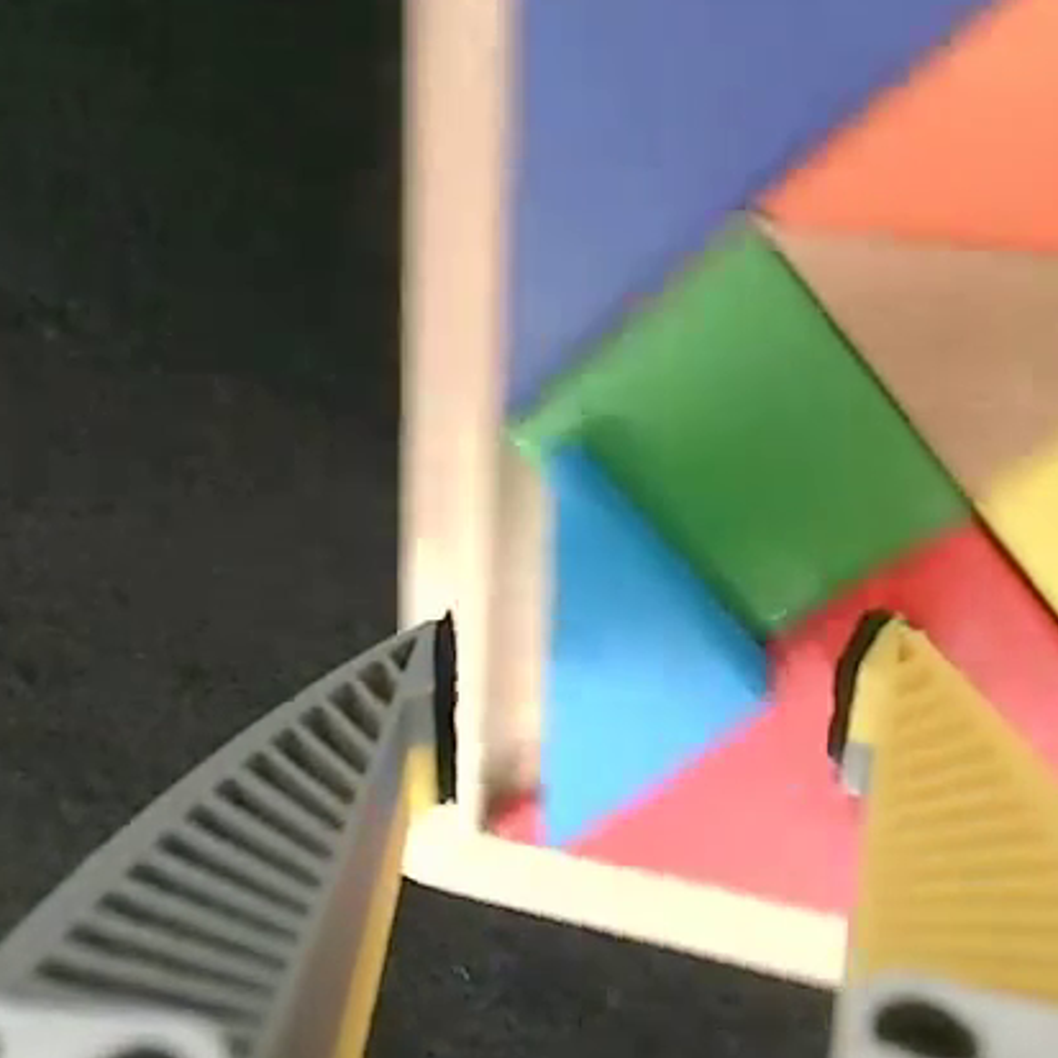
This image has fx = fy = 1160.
> If the image were mirrored left to right before planning, on which side, right or left, would the green square appear?
Left
> Gust hitting the green square on its centre-facing side: would it move right or left in the photo?
Right
